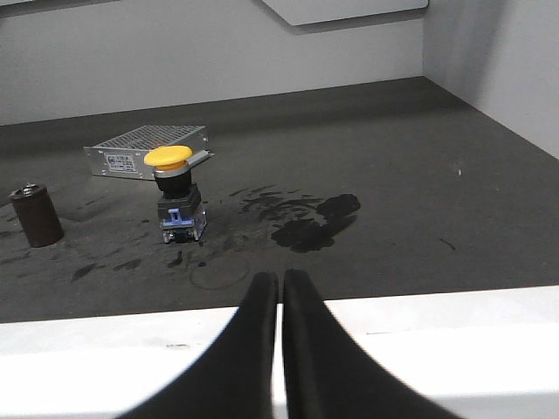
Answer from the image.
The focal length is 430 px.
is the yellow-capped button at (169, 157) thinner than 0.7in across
No.
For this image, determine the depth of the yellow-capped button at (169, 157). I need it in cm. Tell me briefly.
The estimated depth of the yellow-capped button at (169, 157) from the camera is 34.1cm.
